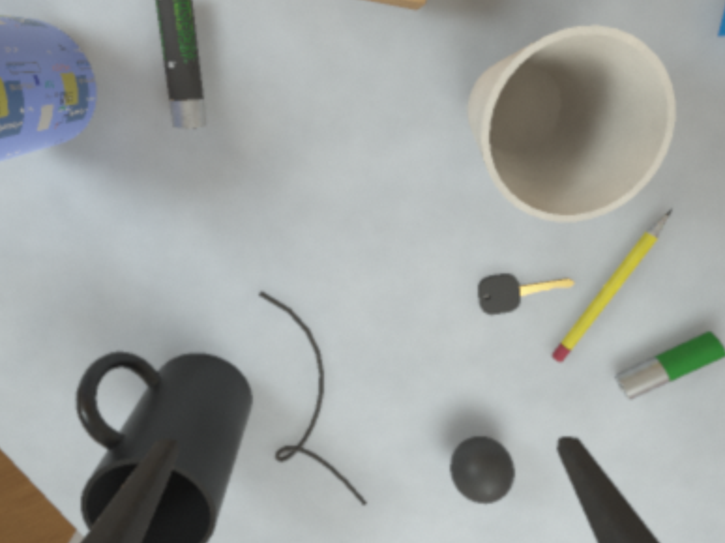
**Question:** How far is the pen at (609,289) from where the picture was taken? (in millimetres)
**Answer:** 345

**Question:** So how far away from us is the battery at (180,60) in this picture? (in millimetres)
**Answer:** 286

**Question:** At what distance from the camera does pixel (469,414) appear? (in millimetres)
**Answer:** 387

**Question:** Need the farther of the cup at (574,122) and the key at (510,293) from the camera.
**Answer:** key

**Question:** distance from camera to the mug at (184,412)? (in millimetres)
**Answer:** 310

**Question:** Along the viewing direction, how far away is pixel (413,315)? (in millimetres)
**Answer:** 359

